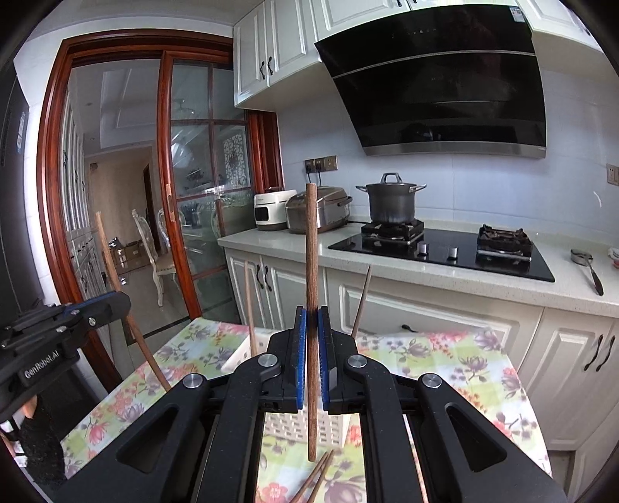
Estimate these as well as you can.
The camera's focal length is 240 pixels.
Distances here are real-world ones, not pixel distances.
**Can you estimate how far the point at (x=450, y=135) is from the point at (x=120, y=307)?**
43.8 in.

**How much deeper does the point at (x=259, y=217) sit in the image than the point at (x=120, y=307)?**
48.4 in.

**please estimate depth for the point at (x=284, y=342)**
3.6 in.

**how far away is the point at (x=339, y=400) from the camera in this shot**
2.5 in.

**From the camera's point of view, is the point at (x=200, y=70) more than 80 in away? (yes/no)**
No.

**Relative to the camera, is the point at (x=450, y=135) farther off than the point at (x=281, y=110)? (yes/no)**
No.

